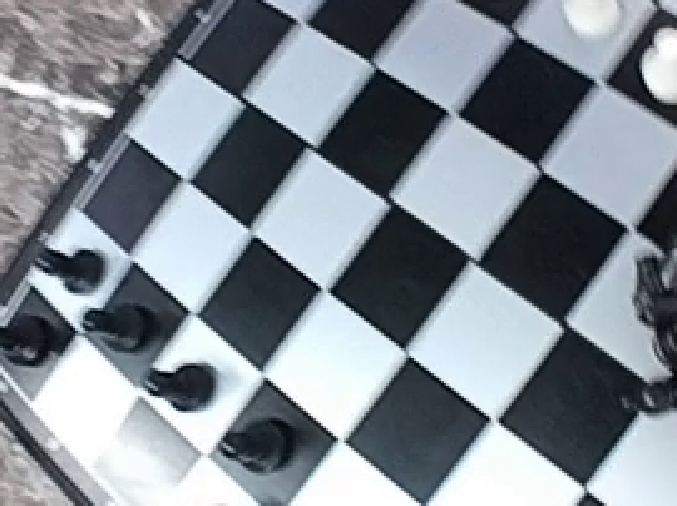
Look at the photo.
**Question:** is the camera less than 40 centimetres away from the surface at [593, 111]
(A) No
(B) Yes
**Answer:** B

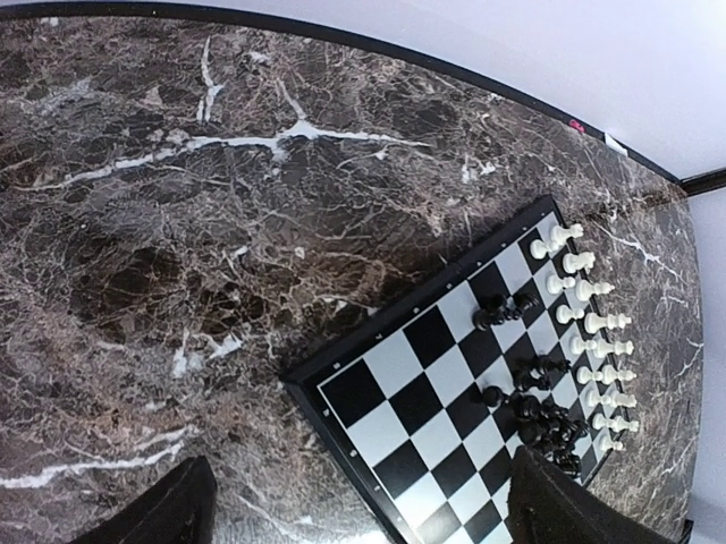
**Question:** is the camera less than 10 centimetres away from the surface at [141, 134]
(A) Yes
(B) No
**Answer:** B

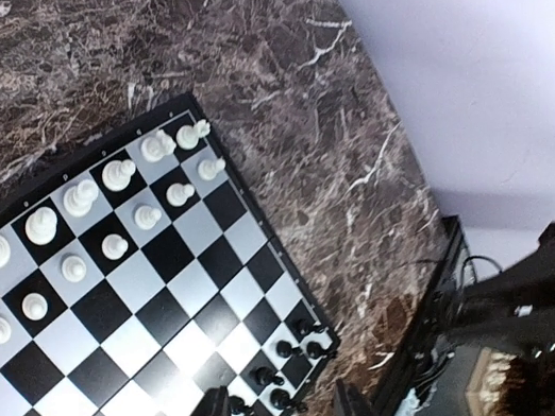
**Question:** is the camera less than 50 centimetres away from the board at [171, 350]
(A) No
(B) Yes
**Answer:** B

